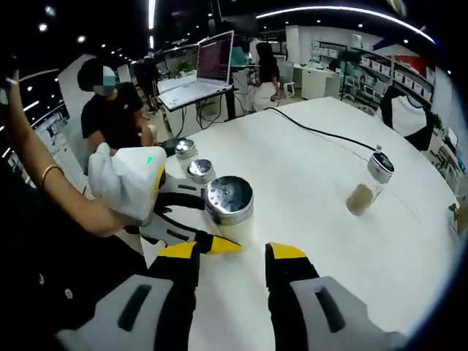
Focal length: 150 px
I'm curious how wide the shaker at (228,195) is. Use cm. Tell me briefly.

4.7 cm, roughly.

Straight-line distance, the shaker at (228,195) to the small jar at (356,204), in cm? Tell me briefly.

Roughly 26.0 cm.

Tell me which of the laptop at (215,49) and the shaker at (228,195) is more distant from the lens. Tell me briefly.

The laptop is further away.

